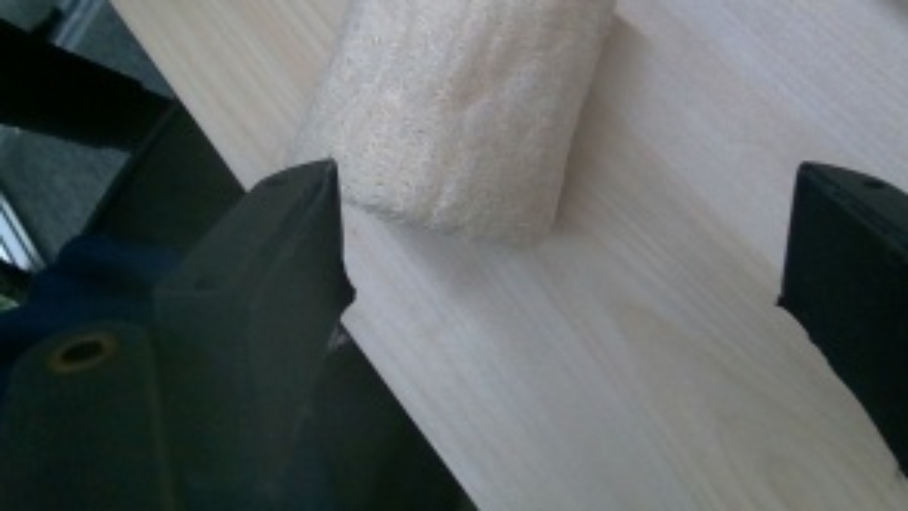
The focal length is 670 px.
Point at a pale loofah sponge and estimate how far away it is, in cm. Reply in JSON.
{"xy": [447, 103], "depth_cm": 14.2}
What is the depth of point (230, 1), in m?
0.245
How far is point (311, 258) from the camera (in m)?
0.085
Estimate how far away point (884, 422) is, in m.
0.081
